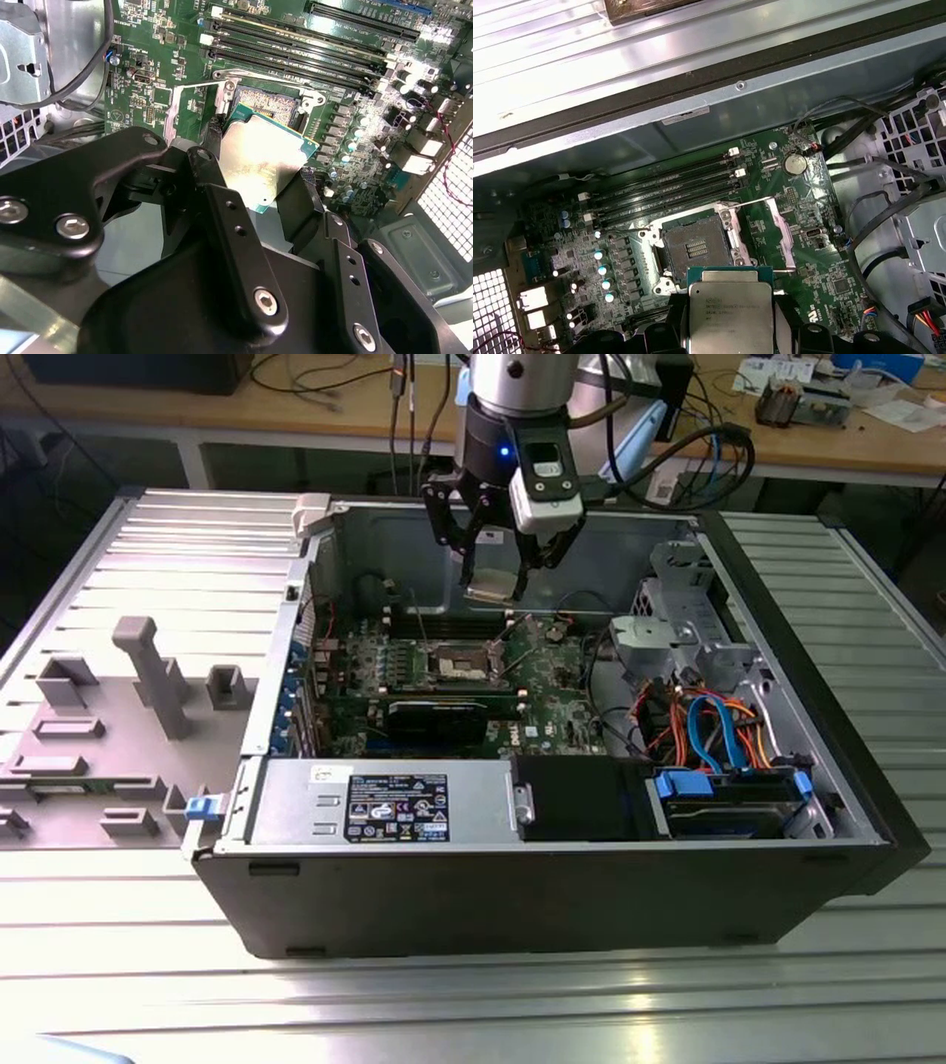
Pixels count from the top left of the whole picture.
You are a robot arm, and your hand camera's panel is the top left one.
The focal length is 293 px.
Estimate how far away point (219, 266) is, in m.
0.07
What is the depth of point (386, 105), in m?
0.27
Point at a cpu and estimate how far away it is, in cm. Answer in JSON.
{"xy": [262, 159], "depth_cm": 14.5}
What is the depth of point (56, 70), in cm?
26.2
